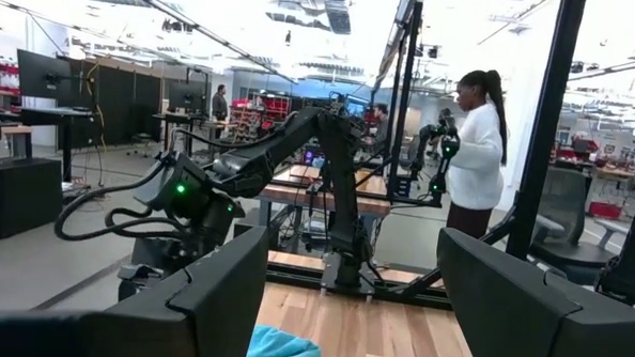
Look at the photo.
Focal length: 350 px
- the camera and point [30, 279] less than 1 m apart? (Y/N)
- N
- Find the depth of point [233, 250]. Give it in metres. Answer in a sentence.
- The distance from the camera to point [233, 250] is 0.09 m.
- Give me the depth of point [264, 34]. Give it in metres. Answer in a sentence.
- From where the picture was taken, point [264, 34] is about 5.28 m away.
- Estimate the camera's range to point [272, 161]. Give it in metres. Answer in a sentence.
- From the lens, point [272, 161] is about 0.53 m away.
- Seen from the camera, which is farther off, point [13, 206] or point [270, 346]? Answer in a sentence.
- Of point [13, 206] and point [270, 346], the one farther from the camera is point [13, 206].
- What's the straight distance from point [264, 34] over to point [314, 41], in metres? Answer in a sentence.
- The vector from point [264, 34] to point [314, 41] has a length of 0.78 m.
